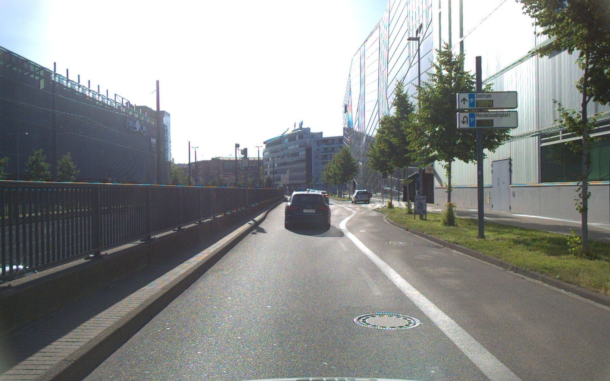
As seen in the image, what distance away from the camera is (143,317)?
18.4 feet

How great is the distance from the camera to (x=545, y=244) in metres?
12.7

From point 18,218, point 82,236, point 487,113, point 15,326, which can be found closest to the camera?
point 15,326

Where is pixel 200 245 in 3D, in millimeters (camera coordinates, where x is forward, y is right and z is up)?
(12662, -2694, -1359)

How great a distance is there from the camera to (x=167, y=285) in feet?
24.5

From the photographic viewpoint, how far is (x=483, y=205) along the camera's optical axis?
31.3 meters

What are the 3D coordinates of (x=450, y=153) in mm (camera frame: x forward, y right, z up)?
(19871, 5438, 1243)

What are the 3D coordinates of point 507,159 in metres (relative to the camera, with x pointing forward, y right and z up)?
(27.41, 10.55, 1.44)

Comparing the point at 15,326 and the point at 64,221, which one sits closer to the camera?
the point at 15,326

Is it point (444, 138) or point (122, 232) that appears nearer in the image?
point (122, 232)

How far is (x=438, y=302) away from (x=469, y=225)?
13477 millimetres

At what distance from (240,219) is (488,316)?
1714cm

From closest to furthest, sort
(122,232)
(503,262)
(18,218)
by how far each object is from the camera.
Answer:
(18,218)
(122,232)
(503,262)

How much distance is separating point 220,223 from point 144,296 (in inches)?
404

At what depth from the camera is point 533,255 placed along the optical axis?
10886mm

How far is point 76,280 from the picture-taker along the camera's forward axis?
20.0 feet

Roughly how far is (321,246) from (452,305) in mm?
7386

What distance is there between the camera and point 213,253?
1103 centimetres

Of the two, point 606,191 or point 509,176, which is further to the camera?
point 509,176

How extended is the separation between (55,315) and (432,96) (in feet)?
56.7

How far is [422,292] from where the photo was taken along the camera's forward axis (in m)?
7.71

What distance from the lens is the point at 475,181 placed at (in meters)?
32.5

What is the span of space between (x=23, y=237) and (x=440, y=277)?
6606 millimetres
